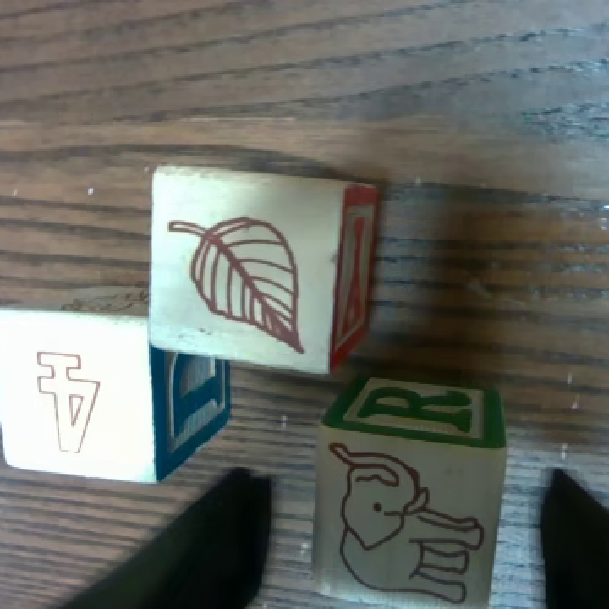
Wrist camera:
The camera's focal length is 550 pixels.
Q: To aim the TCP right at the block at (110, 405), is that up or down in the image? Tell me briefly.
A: Camera frame says up.
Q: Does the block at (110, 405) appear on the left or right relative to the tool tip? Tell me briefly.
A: I'm going with left.
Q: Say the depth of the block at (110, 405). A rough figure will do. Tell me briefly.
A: It's about 9 centimetres away.
